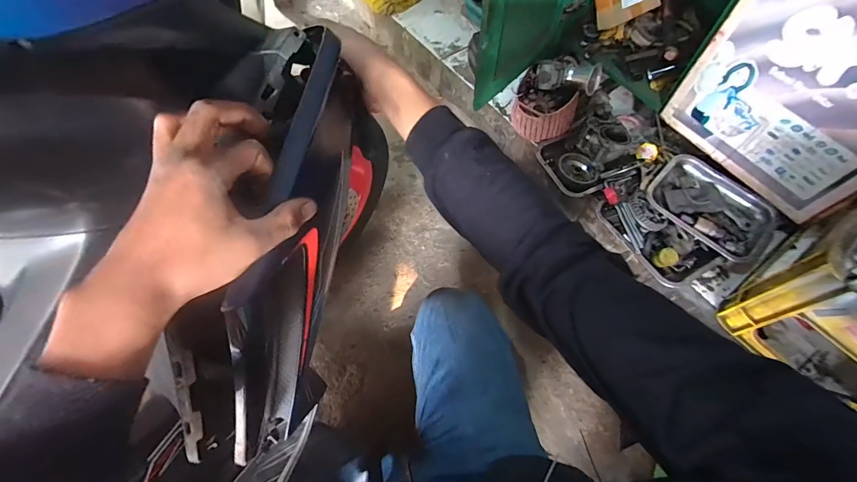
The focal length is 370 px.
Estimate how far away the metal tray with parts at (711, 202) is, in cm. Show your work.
Opposite edges: (660, 171), (767, 244)
True span ≈ 29.6 cm
Span in the image = √((767 - 660)² + (244 - 171)²) = 130 px
Depth = focal length · true span / span in the image = 370 · 29.6 / 130 = 84.2 cm
